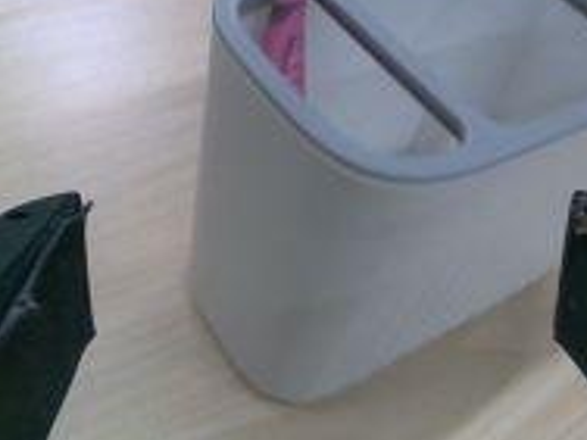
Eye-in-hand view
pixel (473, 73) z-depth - 26.2 cm
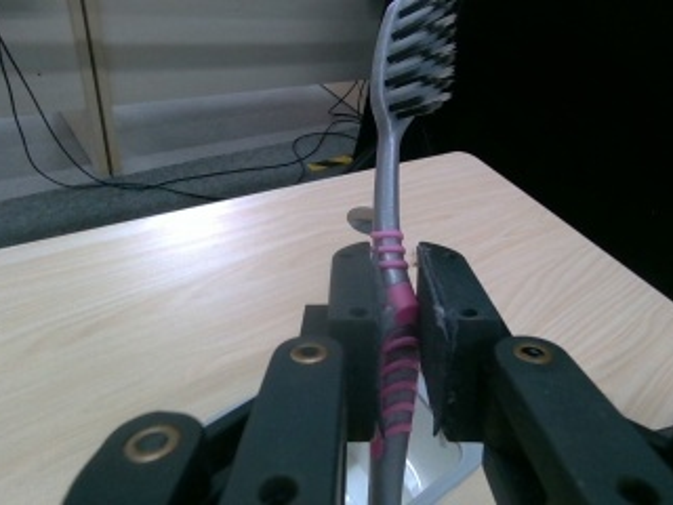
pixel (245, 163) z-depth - 178.3 cm
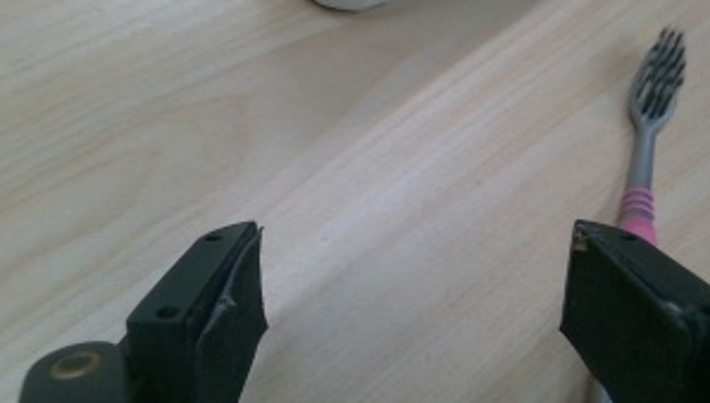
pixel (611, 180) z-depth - 16.1 cm
